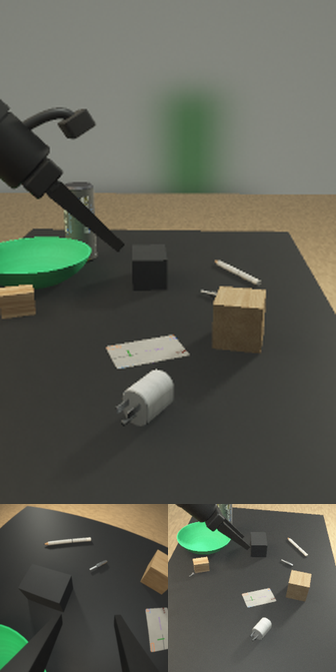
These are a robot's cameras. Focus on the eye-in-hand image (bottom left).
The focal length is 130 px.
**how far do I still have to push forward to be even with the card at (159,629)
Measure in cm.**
Roughly 7.4 cm ahead of the tips.

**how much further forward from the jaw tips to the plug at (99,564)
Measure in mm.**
The plug at (99,564) is 156 mm ahead.

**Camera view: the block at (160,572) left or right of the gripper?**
right

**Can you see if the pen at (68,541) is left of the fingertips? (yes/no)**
yes

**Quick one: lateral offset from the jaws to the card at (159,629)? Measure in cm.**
Best guess: 13.2 cm right.

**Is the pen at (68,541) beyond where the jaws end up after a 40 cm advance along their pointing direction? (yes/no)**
no

